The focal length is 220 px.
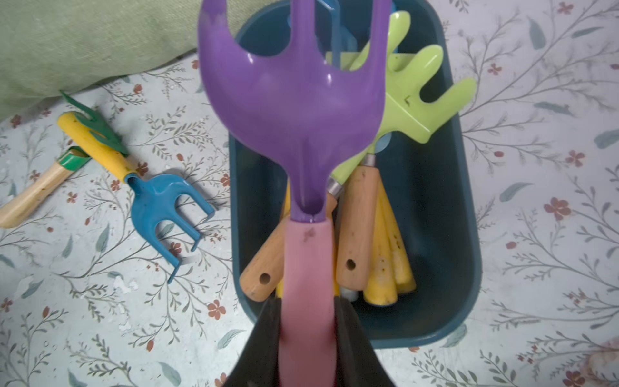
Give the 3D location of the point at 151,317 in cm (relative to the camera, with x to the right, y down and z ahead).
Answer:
(-16.3, 12.5, 22.6)

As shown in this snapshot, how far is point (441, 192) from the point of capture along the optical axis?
6.58 inches

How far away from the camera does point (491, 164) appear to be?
0.203 meters

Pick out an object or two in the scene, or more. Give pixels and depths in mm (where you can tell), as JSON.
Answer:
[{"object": "tools", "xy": [355, 227], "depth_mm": 149}, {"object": "box", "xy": [436, 235], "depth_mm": 182}, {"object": "rake", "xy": [295, 110]}]

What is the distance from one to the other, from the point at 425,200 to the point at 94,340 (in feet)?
1.193

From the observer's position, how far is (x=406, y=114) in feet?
0.489

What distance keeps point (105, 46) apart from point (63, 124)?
4.29 inches

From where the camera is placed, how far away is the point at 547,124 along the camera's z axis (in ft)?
0.659

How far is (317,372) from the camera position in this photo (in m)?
0.060

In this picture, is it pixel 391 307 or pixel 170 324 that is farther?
pixel 170 324

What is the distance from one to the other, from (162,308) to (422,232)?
0.271 m

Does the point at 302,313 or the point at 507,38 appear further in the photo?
the point at 507,38

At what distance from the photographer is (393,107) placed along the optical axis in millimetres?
149

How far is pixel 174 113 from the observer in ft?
0.829

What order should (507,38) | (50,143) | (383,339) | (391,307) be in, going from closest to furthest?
1. (383,339)
2. (391,307)
3. (507,38)
4. (50,143)

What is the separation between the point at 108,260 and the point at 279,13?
0.295m

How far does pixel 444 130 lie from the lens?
0.156 metres

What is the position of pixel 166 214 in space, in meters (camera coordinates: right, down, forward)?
(-0.149, 0.024, 0.228)
